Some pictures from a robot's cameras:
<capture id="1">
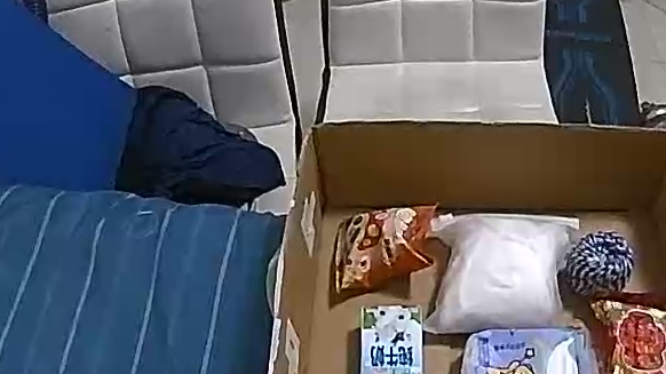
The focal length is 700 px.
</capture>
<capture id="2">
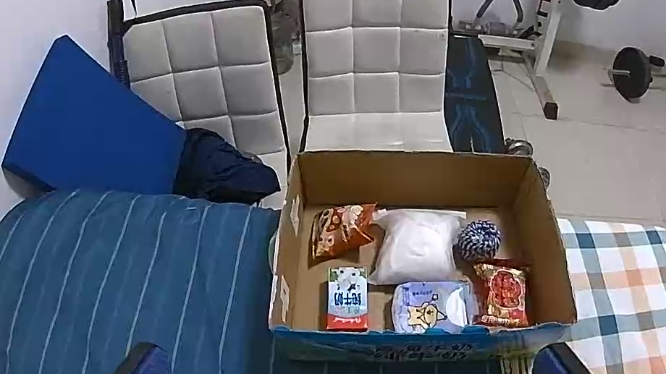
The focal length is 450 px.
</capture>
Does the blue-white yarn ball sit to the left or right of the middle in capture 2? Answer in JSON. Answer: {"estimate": "right"}
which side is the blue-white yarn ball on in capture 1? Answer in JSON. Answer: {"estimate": "right"}
